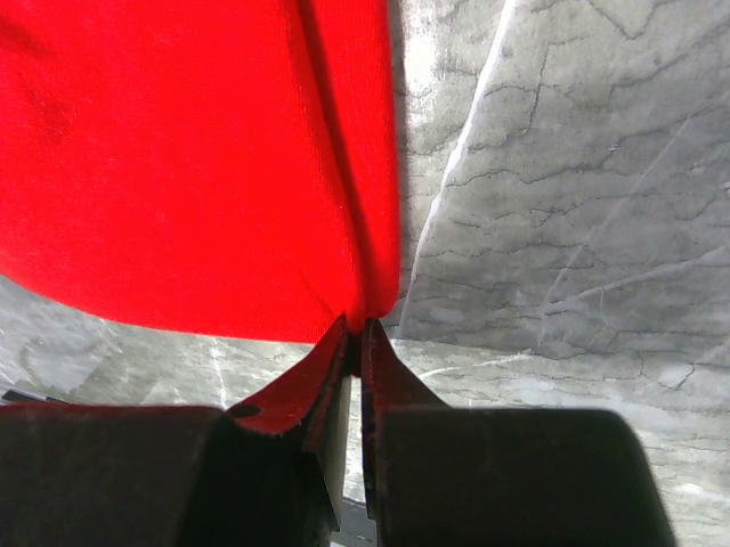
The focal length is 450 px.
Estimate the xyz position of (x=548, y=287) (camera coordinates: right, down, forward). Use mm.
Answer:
(43, 4, 111)

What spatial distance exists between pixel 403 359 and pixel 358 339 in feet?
0.116

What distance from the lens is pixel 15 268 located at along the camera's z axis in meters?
0.191

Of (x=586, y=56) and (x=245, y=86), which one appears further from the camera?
(x=245, y=86)

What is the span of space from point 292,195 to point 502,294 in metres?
0.060

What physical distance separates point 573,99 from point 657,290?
50mm

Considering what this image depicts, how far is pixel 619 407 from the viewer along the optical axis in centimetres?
13.3

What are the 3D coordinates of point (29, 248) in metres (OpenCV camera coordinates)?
(-0.138, -0.009, 0.177)

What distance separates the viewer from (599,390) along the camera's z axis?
0.131m

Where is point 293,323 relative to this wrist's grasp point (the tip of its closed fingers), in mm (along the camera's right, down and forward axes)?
(-22, -1, 4)

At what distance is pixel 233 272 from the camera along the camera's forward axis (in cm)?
14.4

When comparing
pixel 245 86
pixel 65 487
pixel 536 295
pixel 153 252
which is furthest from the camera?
pixel 153 252

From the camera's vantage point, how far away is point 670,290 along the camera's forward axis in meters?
0.099

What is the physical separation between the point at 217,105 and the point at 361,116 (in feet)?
0.111

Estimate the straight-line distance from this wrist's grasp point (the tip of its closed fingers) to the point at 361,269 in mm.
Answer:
34

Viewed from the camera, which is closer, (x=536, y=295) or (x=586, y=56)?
(x=586, y=56)

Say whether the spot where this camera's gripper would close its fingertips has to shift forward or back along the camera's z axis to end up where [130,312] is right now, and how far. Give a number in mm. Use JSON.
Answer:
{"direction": "forward", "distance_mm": 38}

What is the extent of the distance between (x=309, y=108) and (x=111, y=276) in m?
0.124

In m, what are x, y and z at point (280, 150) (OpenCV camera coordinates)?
(-0.022, -0.028, 0.103)

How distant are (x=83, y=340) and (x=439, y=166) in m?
0.268

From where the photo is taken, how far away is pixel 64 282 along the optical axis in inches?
7.36

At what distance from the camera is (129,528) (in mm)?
29

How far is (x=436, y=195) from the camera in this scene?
0.104 m

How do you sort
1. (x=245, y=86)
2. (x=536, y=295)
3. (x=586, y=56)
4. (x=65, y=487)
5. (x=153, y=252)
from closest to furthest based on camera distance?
(x=65, y=487), (x=586, y=56), (x=245, y=86), (x=536, y=295), (x=153, y=252)

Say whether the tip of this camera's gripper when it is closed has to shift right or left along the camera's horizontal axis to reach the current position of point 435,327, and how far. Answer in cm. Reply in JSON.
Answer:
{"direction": "right", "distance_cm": 2.4}

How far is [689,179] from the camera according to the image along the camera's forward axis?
8.1 centimetres

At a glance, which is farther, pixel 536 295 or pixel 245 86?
pixel 536 295
